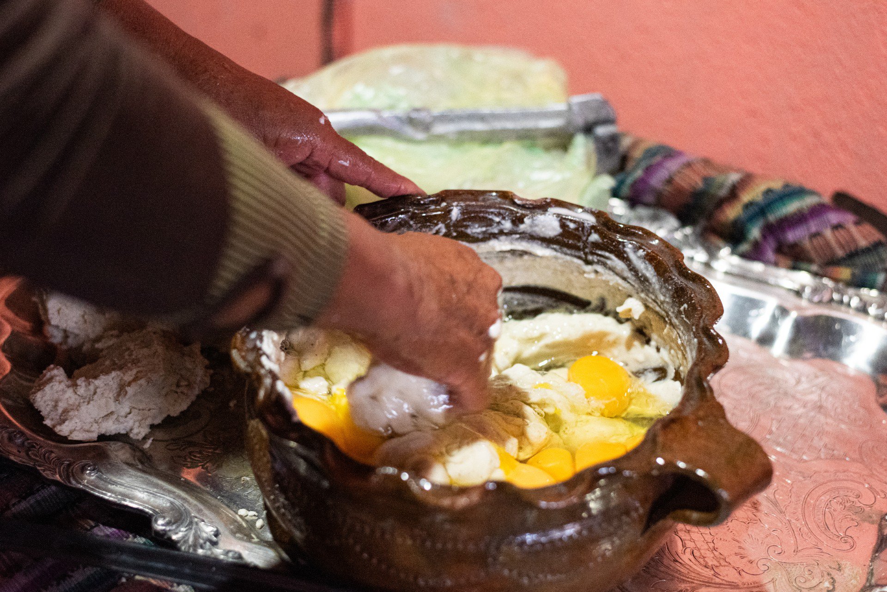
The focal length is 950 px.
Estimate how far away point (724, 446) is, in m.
0.447
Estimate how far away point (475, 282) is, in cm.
48.1
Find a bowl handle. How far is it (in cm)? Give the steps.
Position in the image: (706, 466)
Opposite edges: (685, 523), (722, 407)
Apparent size = √((722 - 685)² + (523 - 407)²) = 122 px
Actual size ≈ 5.7 cm
Distance = focal length × actual size / apparent size = 950 × 5.7 / 122 = 44.4 cm
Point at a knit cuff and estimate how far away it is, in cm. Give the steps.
Position in the image: (276, 230)
Opposite edges: (210, 104), (311, 320)
Apparent size = √((311 - 210)² + (320 - 104)²) = 238 px
Actual size ≈ 10.1 cm
Distance = focal length × actual size / apparent size = 950 × 10.1 / 238 = 40.3 cm
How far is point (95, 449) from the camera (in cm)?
57.1
